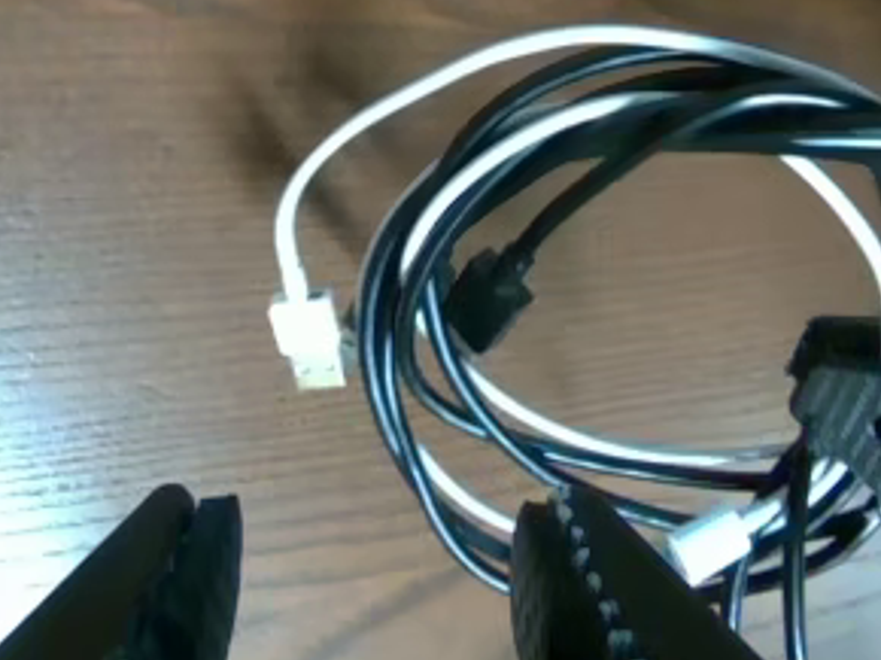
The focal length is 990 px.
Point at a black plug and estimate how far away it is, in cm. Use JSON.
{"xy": [487, 299], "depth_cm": 20.1}
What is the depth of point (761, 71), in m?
0.17
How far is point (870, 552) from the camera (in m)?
0.45
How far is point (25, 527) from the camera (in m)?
0.26
